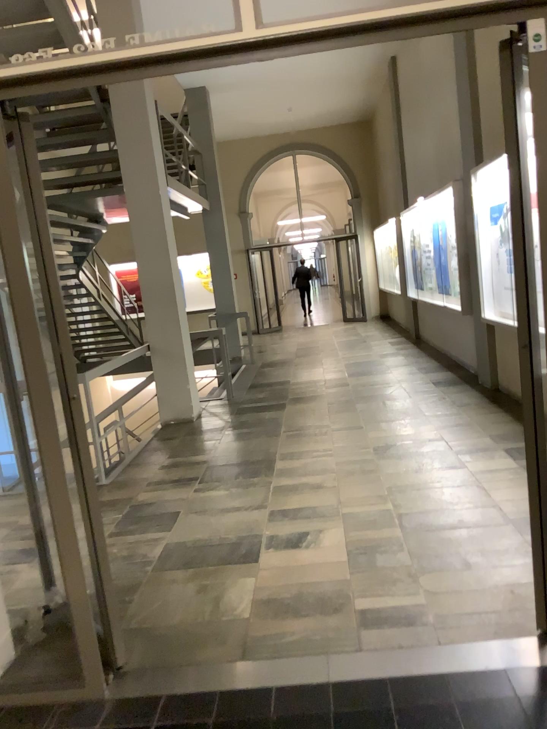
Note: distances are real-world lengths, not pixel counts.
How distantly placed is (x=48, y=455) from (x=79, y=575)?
454 mm

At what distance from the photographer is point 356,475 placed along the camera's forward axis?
13.8 ft

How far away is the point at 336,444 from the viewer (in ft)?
16.3

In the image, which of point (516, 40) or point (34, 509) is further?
point (34, 509)

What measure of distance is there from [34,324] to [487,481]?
2976mm

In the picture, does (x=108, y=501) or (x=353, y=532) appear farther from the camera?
(x=108, y=501)

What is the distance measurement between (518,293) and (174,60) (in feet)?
4.39

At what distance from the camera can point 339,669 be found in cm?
220

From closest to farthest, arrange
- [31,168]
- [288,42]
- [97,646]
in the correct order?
[288,42] → [31,168] → [97,646]

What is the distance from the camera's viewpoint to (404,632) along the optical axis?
7.77 ft

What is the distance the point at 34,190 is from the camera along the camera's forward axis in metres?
2.05

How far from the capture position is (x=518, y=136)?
6.28 ft

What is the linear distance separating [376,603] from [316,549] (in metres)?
0.62

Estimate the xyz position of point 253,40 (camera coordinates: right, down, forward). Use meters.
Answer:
(-0.06, -0.98, 1.83)

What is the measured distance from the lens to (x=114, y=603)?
111 inches

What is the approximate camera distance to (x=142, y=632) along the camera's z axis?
2.60m

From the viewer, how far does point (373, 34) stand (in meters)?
1.77

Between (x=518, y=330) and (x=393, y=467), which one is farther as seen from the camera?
(x=393, y=467)

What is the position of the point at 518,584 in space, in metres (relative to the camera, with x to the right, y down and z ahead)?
(1.06, 0.96, 2.63)

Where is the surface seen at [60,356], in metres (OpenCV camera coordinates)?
(-0.76, -0.02, 2.14)

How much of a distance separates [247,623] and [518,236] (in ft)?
6.15

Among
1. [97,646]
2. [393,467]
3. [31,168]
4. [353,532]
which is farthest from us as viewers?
[393,467]

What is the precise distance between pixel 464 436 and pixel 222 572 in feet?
8.40
